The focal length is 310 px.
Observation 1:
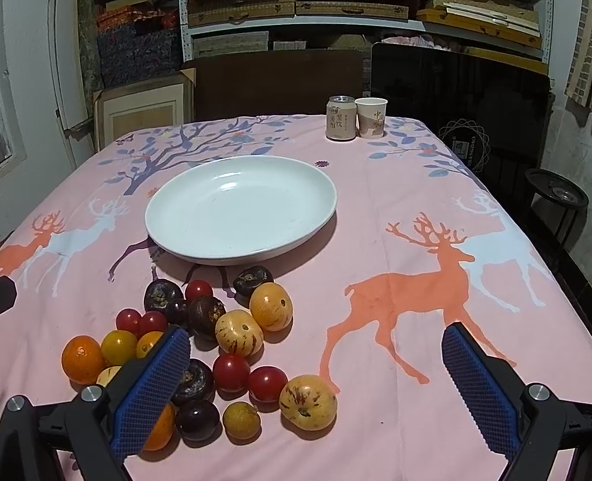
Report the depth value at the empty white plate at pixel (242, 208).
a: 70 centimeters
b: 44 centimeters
b: 44 centimeters
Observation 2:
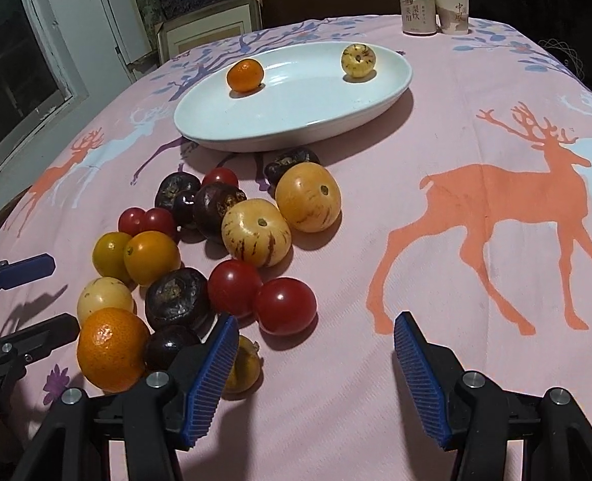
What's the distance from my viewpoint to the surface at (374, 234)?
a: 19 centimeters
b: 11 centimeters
a: 19 centimeters
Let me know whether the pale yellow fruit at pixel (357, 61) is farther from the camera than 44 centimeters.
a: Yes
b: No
b: No
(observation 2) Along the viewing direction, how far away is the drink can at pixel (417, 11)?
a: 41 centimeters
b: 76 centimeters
a: 41 centimeters
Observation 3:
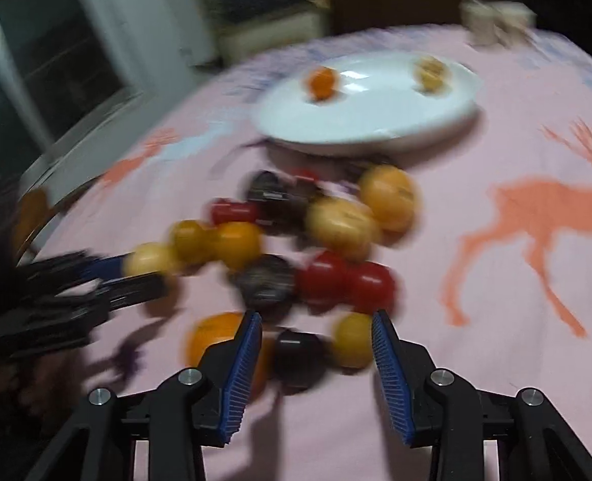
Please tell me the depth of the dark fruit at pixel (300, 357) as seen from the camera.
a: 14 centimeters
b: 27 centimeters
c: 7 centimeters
a: 14 centimeters
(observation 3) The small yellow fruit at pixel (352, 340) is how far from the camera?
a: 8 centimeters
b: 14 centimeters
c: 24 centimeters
b: 14 centimeters
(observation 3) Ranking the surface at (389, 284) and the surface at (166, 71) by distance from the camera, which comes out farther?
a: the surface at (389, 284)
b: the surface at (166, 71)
b: the surface at (166, 71)
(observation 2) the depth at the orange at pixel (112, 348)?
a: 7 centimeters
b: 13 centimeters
b: 13 centimeters
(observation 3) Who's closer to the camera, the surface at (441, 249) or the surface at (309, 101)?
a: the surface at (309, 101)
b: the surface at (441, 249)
b: the surface at (441, 249)
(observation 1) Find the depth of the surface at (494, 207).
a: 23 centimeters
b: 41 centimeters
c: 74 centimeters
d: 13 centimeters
b: 41 centimeters
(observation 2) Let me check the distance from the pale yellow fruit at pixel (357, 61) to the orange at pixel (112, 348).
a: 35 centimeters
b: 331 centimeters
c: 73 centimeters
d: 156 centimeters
a: 35 centimeters
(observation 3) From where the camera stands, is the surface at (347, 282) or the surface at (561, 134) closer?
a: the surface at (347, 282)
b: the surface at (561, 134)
a: the surface at (347, 282)
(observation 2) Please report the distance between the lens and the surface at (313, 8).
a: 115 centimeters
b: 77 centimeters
a: 115 centimeters
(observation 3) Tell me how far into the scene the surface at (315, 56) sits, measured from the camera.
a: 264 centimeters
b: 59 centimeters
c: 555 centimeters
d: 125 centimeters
b: 59 centimeters
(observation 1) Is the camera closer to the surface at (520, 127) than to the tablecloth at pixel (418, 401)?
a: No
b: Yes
a: No
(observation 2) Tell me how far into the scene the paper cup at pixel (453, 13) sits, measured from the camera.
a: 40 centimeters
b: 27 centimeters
a: 40 centimeters
